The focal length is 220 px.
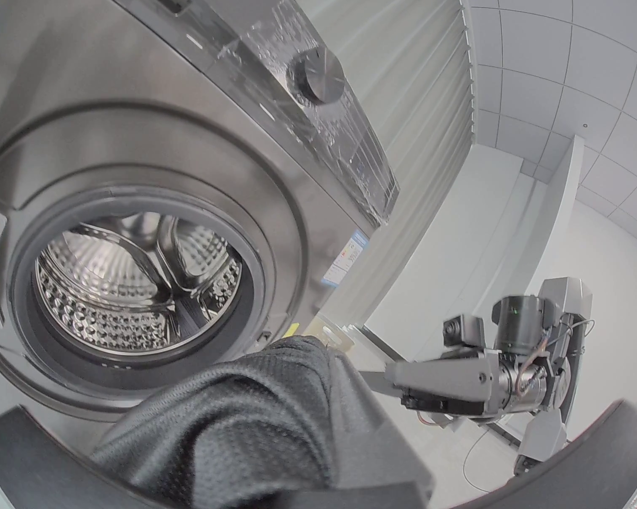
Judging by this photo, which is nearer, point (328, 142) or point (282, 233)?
point (328, 142)

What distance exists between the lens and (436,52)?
1004mm

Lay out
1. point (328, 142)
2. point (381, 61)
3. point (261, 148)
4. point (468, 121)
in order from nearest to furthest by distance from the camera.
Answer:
point (261, 148) < point (328, 142) < point (381, 61) < point (468, 121)

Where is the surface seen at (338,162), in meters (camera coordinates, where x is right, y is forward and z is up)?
(0.024, 0.256, 0.114)

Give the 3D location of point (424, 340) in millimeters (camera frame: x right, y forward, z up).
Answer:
(1140, 2168, -951)

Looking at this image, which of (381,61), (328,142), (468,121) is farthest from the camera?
(468,121)

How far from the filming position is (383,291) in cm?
239.8

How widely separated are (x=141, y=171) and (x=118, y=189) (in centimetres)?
2.4

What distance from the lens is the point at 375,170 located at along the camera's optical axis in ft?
1.053

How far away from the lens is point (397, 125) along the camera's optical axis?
1.134m

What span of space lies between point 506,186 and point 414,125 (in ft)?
6.047

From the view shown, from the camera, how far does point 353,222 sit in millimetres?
353

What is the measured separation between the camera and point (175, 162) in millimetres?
157

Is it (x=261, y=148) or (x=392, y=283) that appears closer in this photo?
(x=261, y=148)

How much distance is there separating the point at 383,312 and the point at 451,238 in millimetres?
1157

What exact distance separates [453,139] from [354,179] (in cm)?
227.4

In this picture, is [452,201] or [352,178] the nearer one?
[352,178]

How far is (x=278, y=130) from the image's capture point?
190 mm

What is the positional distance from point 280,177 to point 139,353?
376 millimetres

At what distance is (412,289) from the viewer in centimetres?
235.7

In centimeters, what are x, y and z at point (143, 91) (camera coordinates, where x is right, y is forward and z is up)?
(-12.8, 10.5, 11.6)

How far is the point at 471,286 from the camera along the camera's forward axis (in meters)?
2.072

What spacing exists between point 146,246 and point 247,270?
12.82 inches
